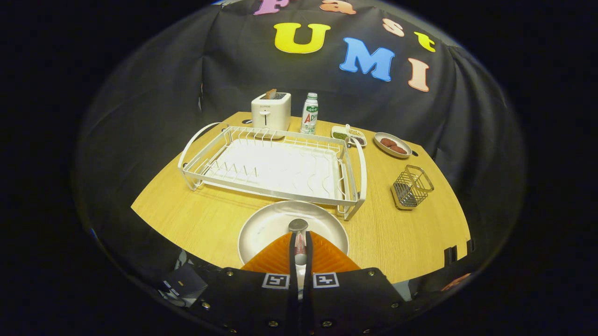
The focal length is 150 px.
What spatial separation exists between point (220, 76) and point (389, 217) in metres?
1.108

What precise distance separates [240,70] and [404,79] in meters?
0.991

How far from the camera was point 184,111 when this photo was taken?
0.578 metres

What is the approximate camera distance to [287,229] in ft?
0.888

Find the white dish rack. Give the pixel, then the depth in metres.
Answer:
[275, 166], 0.421 metres

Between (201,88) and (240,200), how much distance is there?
0.871 m

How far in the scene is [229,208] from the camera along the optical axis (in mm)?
299

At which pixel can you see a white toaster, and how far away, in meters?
[271, 111], 0.458 meters

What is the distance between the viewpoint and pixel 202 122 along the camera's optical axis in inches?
30.47

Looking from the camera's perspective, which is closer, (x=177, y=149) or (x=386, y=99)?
(x=177, y=149)

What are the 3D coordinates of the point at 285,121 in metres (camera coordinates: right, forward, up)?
(-0.061, 0.512, 0.216)

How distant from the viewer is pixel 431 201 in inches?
14.17

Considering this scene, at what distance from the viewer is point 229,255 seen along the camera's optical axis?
0.713 feet

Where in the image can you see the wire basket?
[410, 188]

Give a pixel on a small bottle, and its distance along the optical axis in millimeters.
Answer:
(309, 114), 515 millimeters

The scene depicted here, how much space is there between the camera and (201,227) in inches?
9.89

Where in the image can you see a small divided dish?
[339,134]

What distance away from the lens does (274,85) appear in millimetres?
718

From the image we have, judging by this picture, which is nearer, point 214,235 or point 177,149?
point 214,235

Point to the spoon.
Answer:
[298,226]

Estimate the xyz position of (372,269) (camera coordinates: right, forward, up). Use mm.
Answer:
(40, 64, -63)

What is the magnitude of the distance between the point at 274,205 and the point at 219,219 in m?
0.128

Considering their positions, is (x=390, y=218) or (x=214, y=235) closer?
(x=214, y=235)
